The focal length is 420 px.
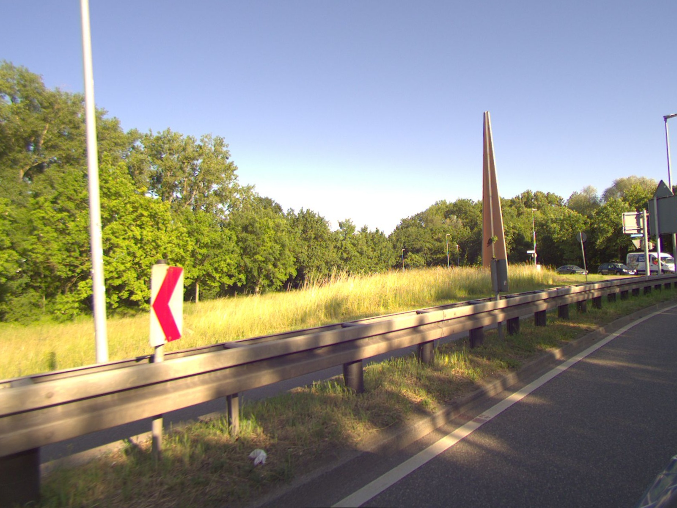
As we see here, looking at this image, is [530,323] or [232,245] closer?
[530,323]

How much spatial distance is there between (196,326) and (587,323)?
857 centimetres

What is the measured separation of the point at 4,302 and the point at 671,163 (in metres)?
48.7

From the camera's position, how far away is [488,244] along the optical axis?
30757 millimetres

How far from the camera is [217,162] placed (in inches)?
3052

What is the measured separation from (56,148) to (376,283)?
2339 inches

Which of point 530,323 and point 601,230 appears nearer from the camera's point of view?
point 530,323

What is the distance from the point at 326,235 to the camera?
7365 cm

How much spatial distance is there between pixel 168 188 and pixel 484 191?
57.0 metres

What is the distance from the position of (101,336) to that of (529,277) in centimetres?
1897

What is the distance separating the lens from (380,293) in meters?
13.9

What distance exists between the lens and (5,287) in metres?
34.4

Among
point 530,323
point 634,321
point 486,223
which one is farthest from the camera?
point 486,223

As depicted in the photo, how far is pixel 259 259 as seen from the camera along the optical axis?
59428 mm

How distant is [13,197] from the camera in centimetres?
4922

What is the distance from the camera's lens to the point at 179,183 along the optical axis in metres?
79.0

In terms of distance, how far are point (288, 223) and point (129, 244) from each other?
31.0 m

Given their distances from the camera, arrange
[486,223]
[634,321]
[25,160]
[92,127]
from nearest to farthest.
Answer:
[92,127]
[634,321]
[486,223]
[25,160]

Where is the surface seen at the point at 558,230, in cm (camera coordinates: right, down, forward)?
(3871, -388, 7296)

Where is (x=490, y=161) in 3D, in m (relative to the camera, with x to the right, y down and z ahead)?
(11.13, -6.48, 30.43)

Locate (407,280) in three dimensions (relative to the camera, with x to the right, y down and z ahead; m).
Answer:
(2.90, 1.08, 17.59)

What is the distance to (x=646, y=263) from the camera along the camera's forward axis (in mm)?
42158

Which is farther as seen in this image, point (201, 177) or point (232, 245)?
point (201, 177)
